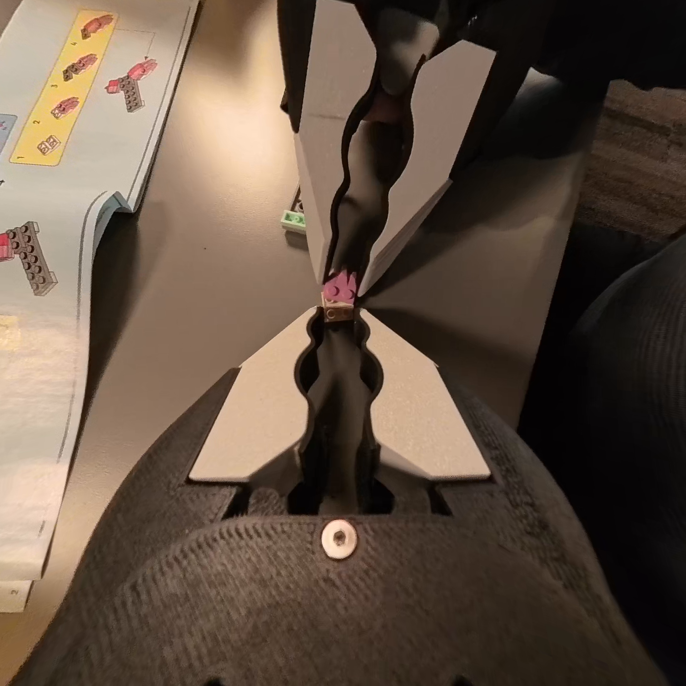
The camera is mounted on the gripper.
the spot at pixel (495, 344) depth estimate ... 15.3 centimeters.
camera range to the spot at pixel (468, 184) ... 18.1 centimeters.
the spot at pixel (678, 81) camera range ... 18.8 centimeters.
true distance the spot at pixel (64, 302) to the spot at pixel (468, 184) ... 23.0 centimeters.
